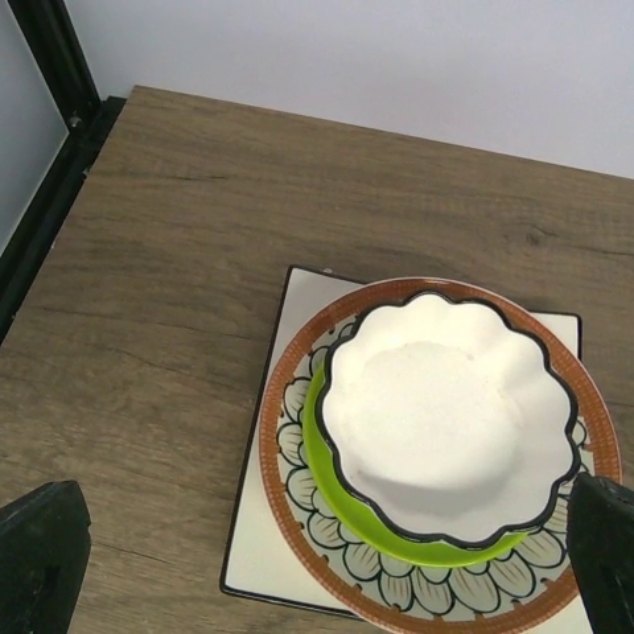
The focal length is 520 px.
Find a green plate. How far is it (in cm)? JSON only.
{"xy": [354, 514], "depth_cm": 27.3}
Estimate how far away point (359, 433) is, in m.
0.303
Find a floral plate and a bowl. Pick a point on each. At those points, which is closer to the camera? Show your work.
Floral plate: pixel (510, 593), depth ≈ 26.8 cm
Bowl: pixel (445, 412), depth ≈ 31.1 cm
Depths: 26.8 < 31.1
Closer: floral plate
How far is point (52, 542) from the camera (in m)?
0.083
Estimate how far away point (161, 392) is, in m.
0.352
